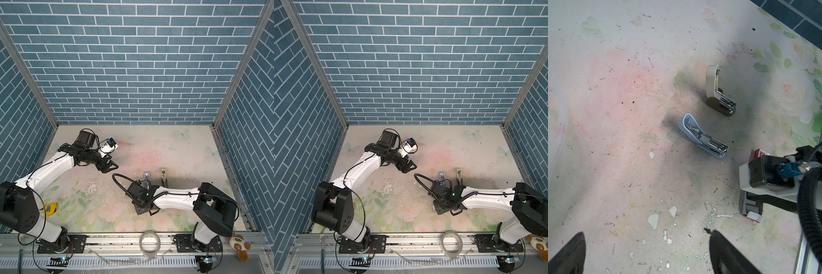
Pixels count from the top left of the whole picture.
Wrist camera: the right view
measured distance point (586,76) to the blue stapler at pixel (703,136):
242 millimetres
point (781,45) distance from point (691,236):
514 millimetres
foreground pick, the blue stapler at pixel (703,136) vs point (691,236):
Point (691,236)
